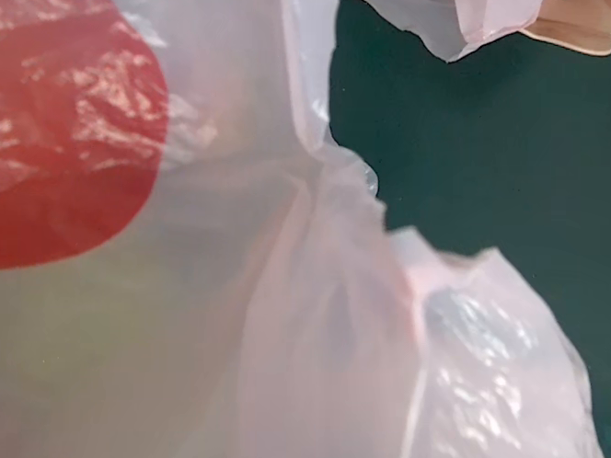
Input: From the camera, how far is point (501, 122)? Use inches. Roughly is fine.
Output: I'd estimate 16 in.
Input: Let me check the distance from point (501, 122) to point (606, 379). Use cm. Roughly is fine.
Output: Roughly 18 cm.
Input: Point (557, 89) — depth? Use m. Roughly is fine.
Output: It's roughly 0.42 m from the lens.
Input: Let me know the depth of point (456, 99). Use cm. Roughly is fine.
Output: I'd estimate 39 cm.
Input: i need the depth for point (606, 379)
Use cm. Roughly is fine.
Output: It's roughly 42 cm from the lens.
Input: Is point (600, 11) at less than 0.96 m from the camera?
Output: Yes
